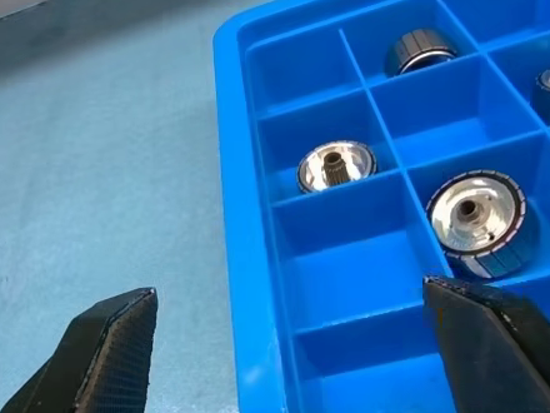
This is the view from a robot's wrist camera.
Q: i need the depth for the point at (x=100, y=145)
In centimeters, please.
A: 33.6
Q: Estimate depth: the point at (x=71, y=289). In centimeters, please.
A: 25.7
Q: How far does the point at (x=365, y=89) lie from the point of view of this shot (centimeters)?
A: 23.2
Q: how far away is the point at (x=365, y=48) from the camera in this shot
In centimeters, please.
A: 27.4
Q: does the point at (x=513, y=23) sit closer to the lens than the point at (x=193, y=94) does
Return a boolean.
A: true
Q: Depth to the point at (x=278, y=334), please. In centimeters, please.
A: 14.7
